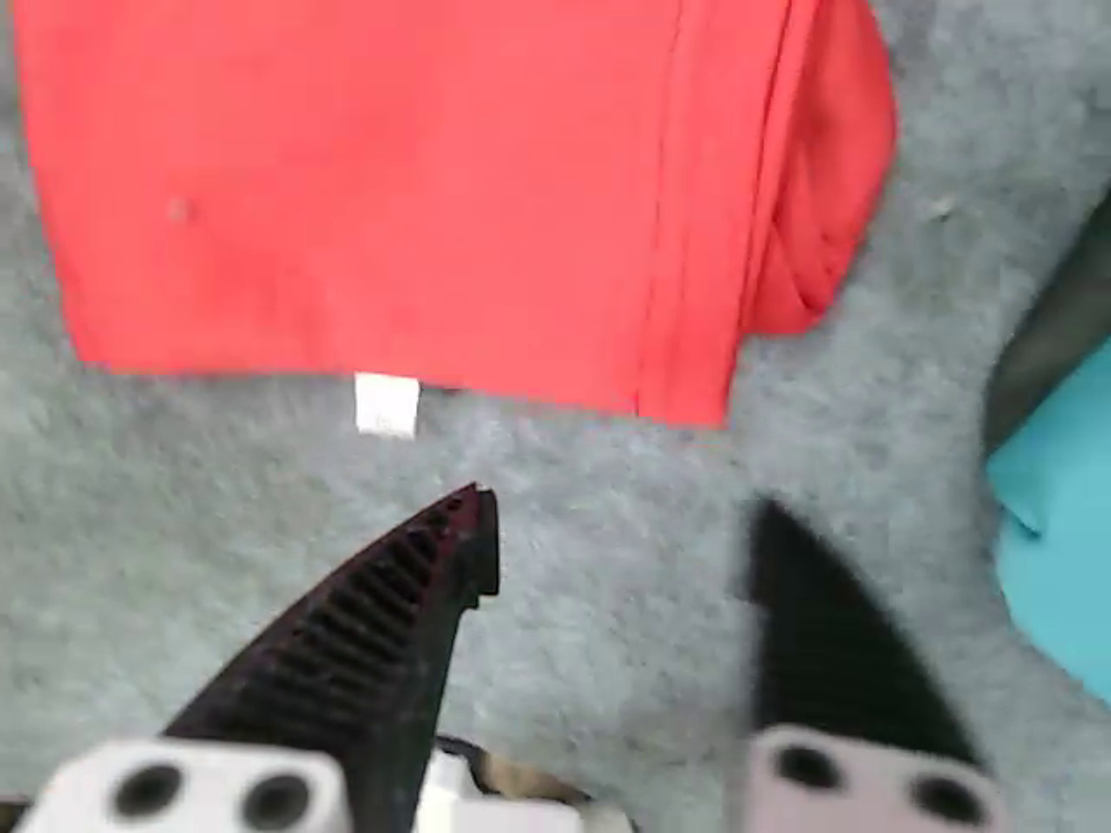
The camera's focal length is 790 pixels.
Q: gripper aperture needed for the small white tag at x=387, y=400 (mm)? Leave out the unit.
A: 15
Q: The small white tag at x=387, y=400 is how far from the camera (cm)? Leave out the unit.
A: 20.1
